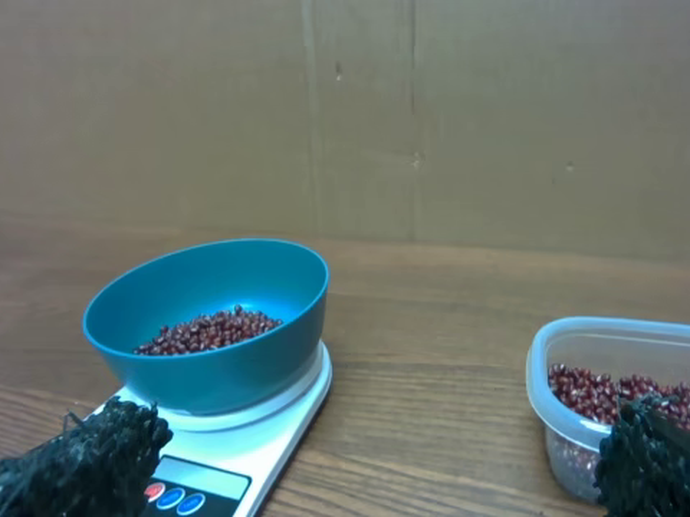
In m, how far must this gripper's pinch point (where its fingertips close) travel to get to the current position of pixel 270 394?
0.235

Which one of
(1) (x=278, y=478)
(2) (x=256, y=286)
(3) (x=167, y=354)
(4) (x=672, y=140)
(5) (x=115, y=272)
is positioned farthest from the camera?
(5) (x=115, y=272)

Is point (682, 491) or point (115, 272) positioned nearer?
point (682, 491)

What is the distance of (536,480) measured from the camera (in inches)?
11.31

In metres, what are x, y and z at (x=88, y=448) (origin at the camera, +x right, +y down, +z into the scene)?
(-0.040, 0.030, 0.077)

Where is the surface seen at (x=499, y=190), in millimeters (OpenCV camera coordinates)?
(198, -87, 579)

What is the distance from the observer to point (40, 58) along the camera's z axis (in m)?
0.742

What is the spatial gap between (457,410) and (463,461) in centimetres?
4.8

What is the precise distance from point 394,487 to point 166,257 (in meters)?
0.253

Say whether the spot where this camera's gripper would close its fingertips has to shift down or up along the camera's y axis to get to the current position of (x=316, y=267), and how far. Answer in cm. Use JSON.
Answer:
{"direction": "up", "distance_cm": 2.7}

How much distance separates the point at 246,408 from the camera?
0.316 metres

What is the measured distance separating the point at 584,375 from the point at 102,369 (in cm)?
40.7

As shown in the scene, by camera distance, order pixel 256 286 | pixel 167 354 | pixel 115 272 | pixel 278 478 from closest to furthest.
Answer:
pixel 278 478 → pixel 167 354 → pixel 256 286 → pixel 115 272

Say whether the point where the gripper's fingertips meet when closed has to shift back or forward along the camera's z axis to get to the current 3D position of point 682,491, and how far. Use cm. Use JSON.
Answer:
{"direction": "back", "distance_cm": 2.5}

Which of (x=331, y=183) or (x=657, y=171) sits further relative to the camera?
(x=331, y=183)

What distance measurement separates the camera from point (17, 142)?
0.834 m

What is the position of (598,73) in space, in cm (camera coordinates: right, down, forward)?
(28.0, -20.4, 48.8)

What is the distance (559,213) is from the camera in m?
0.564

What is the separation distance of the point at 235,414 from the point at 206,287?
0.450 ft

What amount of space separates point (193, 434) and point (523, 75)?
0.489 m

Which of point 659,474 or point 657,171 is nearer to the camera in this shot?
point 659,474

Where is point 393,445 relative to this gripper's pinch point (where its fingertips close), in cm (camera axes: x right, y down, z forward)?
(2.6, 9.7, 23.1)

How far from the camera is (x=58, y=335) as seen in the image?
503 millimetres

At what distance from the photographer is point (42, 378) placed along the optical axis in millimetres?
436

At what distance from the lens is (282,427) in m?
0.322

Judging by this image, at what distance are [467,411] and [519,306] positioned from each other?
0.168m

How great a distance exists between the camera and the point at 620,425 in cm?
8.9
